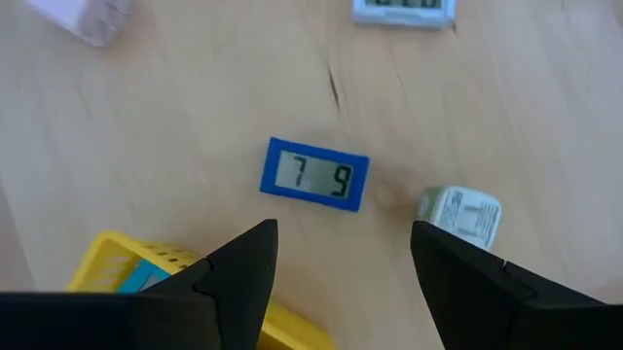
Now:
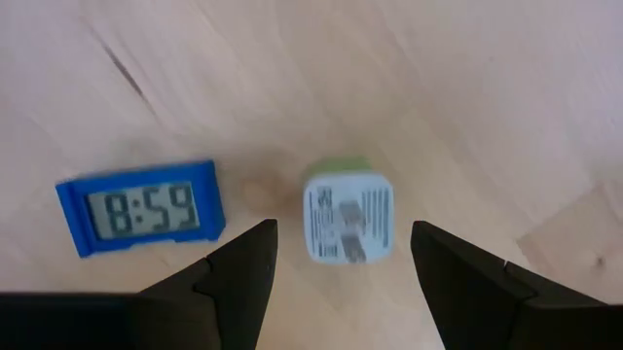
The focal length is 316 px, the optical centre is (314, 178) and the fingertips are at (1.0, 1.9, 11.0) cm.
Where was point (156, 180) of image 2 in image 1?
[330, 158]
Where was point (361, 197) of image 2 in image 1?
[480, 206]
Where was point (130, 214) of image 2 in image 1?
[303, 174]
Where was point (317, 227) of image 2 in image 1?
[443, 217]
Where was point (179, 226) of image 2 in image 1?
[332, 194]
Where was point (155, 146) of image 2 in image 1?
[332, 139]
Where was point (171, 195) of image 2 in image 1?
[336, 171]
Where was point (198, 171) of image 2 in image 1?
[359, 161]
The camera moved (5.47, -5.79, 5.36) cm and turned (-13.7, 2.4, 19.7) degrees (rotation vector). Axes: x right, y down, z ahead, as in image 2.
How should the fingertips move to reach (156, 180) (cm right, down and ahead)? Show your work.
Same point in image 1: (330, 158)
Lens distortion: small
Without the rotation = (330, 158) rotated by (13.7, -2.4, -19.7) degrees = (296, 79)
Shift in x = 296 - 156 = 140 px
Pixels from centre = 296 - 314 = -18 px
Depth = (focal length · move right - pixels from centre · move ahead) / shift = (316 · 5.47 - (-18) · 5.36) / 140 = (1728.52 - (-96.48)) / 140 = 1825 / 140 = 13.0 cm
Right of the camera = (x - centre x) · depth / focal length = (156 - 314) · 13.0 / 316 = -6.5 cm
Down from the camera = (y - centre y) · depth / focal length = (180 - 178) · 13.0 / 316 = 0.1 cm
Offset = (right, down, depth) - fingertips = (-6.5, 0.1, 13.0) - (1.0, 1.9, 11.0) = (-7.5, -1.8, 2.0) cm
Is that point where the fingertips would close? no
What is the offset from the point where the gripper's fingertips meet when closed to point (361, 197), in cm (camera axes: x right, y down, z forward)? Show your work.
Same point in image 1: (480, 206)
Lens distortion: small
Without the rotation = (480, 206) rotated by (13.7, -2.4, -19.7) degrees = (455, 75)
Shift in y = 75 - 197 = -122 px
Pixels from centre = 75 - 178 = -103 px
Depth = (focal length · move down - pixels from centre · move ahead) / shift = (316 · (-5.79) - (-103) · 5.36) / (-122) = (-1829.64 - (-552.08)) / (-122) = -1277.56 / (-122) = 10.5 cm
Right of the camera = (x - centre x) · depth / focal length = (361 - 314) · 10.5 / 316 = 1.6 cm
Down from the camera = (y - centre y) · depth / focal length = (197 - 178) · 10.5 / 316 = 0.6 cm
Offset = (right, down, depth) - fingertips = (1.6, 0.6, 10.5) - (1.0, 1.9, 11.0) = (0.6, -1.3, -0.5) cm
Is that point where the fingertips would close? maybe
